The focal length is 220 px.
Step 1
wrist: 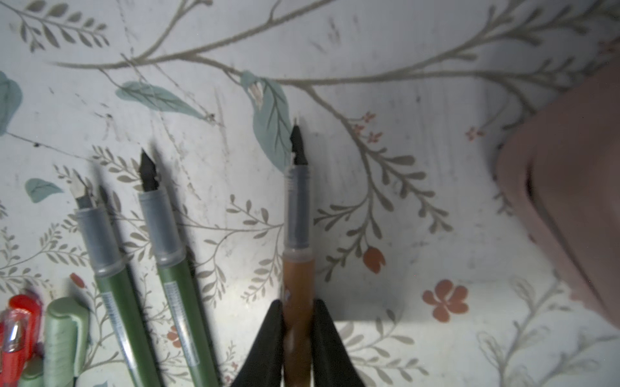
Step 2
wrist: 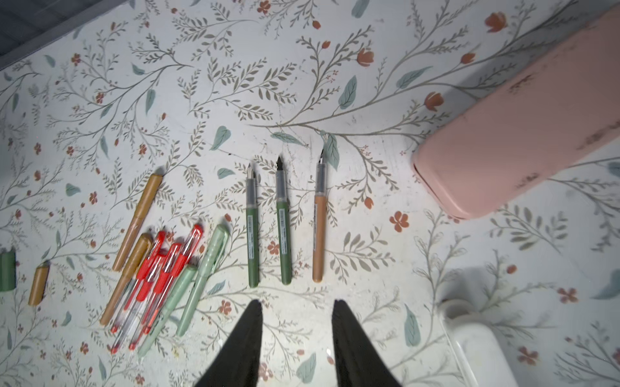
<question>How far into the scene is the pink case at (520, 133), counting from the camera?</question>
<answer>152 mm</answer>
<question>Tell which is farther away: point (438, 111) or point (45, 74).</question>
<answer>point (45, 74)</answer>
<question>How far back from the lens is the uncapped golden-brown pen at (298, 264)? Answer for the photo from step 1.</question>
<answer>77 mm</answer>
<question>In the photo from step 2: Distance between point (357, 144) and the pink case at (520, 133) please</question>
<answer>116 mm</answer>
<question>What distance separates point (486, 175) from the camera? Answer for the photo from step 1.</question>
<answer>71 mm</answer>
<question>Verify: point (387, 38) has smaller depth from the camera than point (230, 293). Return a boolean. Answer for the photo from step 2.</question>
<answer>true</answer>
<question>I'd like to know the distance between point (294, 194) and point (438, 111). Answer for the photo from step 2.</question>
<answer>151 mm</answer>
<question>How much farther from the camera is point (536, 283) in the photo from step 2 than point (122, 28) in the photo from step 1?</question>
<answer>92 mm</answer>
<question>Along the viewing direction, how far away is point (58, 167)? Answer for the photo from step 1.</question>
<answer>102 mm</answer>
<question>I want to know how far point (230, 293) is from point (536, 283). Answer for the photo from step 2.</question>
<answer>282 mm</answer>
